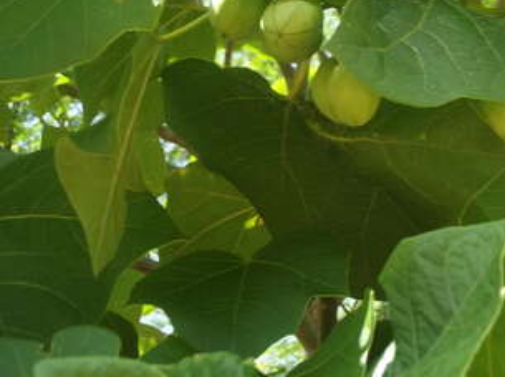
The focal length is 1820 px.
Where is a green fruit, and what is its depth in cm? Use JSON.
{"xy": [343, 96], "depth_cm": 73.7}
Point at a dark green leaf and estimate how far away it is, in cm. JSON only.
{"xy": [245, 293], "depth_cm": 77.1}
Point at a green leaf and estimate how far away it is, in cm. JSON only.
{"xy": [283, 162], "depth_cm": 82.3}
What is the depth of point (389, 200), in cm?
81.2
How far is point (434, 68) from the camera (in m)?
0.71
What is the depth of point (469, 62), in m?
0.72
